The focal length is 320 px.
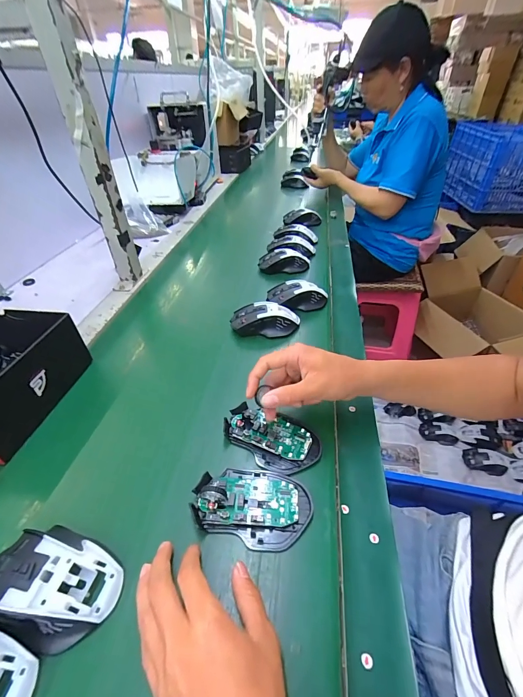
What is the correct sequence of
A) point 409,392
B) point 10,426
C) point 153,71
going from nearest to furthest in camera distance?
1. point 409,392
2. point 10,426
3. point 153,71

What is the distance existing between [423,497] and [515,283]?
1341mm

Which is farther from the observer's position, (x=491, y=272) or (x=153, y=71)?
(x=491, y=272)

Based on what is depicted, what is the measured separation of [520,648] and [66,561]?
0.41 meters

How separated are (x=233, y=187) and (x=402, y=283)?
2.711 feet

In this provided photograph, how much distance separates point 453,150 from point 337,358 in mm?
2374

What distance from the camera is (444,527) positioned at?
0.44m

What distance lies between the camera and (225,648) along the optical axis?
0.20 m

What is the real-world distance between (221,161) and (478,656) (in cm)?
165.8

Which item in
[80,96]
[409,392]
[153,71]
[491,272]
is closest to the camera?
[409,392]

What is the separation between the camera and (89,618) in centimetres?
25.2

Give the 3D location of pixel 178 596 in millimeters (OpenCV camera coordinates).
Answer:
(-62, 183, 236)

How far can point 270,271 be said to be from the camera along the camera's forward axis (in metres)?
0.71

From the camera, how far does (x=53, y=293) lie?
0.68 metres

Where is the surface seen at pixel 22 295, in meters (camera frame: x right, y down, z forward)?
(-0.509, -0.112, 0.683)

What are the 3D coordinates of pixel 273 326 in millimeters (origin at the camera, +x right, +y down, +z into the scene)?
(20, -37, 532)

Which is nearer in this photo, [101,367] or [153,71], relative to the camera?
[101,367]

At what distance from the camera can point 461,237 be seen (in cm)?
191.8

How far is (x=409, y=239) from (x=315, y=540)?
3.452ft

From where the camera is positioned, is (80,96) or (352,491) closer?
(352,491)

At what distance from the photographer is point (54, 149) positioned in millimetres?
694

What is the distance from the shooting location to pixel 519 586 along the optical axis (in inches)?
12.47

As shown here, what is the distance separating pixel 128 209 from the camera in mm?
943
